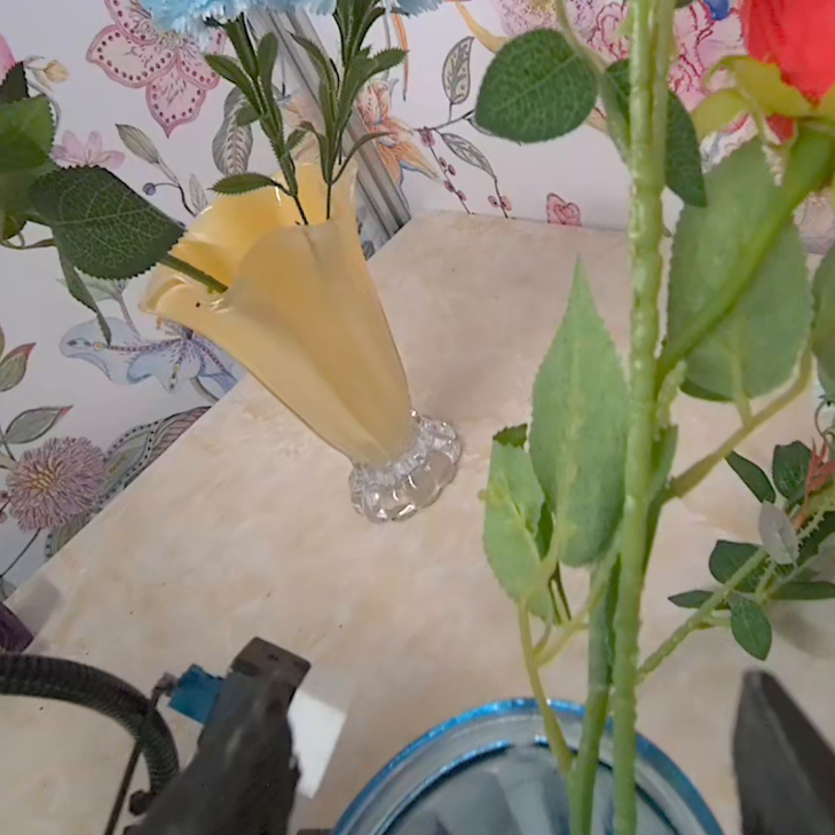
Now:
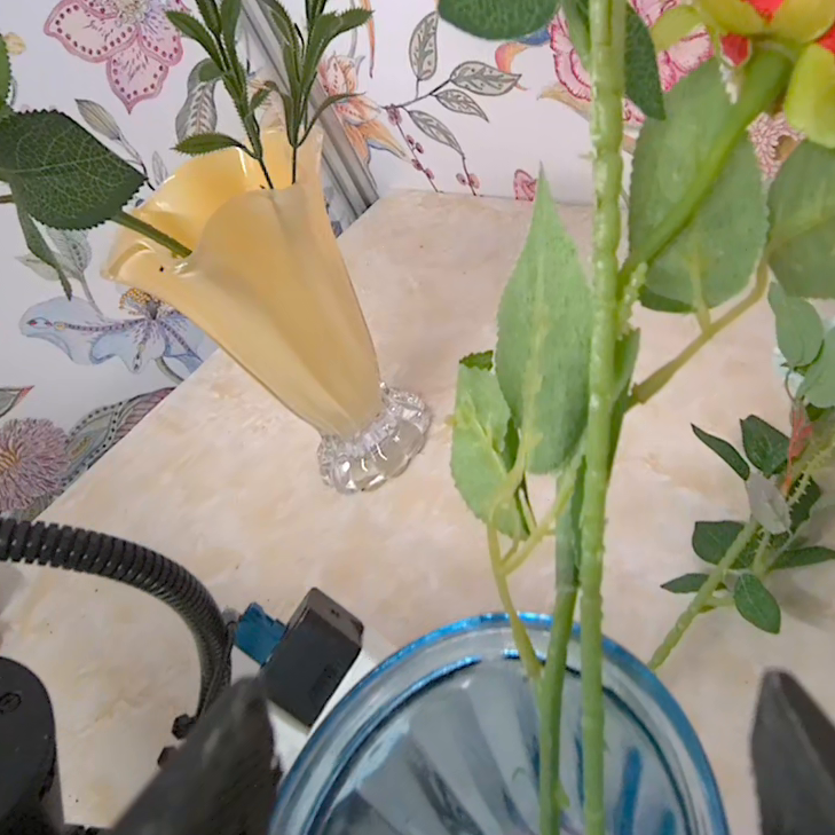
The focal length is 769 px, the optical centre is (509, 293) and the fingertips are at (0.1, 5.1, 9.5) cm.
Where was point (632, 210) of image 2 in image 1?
[672, 299]
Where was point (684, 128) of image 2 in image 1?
[726, 211]
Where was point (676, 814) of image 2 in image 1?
out of view
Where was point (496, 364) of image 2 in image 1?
[530, 443]
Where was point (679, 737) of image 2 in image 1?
out of view
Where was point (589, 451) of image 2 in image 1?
[624, 550]
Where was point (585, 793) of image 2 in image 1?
out of view
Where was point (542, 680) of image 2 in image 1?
[573, 772]
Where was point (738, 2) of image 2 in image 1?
[783, 87]
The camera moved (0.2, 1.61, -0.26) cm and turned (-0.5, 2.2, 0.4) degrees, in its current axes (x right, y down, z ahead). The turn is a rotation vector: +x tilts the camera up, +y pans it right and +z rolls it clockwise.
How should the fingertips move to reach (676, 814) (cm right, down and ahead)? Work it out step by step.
In image 1: out of view, so can't triangulate
Depth by eye ≈ 14.8 cm
Right of the camera ≈ 3.2 cm
Down from the camera ≈ 9.4 cm
Offset = (right, down, depth) − fingertips = (3.2, 9.4, 14.8) − (0.1, 5.1, 9.5) = (3.1, 4.3, 5.3) cm
Between the fingers? no
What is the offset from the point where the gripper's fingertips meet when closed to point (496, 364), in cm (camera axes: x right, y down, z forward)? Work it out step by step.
In image 1: (530, 443)
Lens distortion: small
Corrected for the turn = (530, 443) rotated by (0.5, -2.2, -0.4) degrees = (501, 436)
Parallax in y = 436 − 364 = 72 px
Pixels from centre = 436 − 293 = 143 px
Depth = (focal length × move down − pixels from centre × move ahead) ÷ parallax = (769 × 1.61 − 143 × (-0.26)) ÷ 72 = (1238.09 − (-37.18)) ÷ 72 = 1275.27 ÷ 72 = 17.7 cm
Right of the camera = (x − centre x) × depth ÷ focal length = (496 − 509) × 17.7 ÷ 769 = -0.3 cm
Down from the camera = (y − centre y) × depth ÷ focal length = (364 − 293) × 17.7 ÷ 769 = 1.6 cm
Offset = (right, down, depth) − fingertips = (-0.3, 1.6, 17.7) − (0.1, 5.1, 9.5) = (-0.4, -3.5, 8.2) cm
Between the fingers? no
